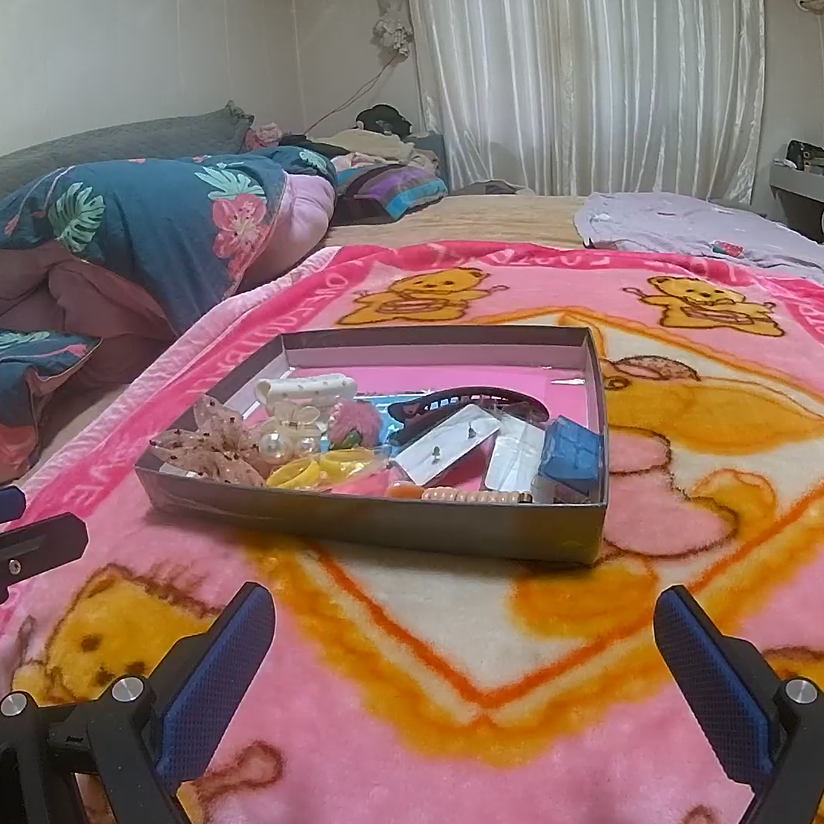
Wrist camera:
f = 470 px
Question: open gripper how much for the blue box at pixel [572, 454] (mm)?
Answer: about 37 millimeters

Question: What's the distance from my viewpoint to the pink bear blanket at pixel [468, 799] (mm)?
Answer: about 138 millimeters

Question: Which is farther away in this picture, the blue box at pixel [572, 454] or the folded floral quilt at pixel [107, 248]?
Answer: the folded floral quilt

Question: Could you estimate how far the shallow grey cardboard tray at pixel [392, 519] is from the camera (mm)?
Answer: about 231 millimeters

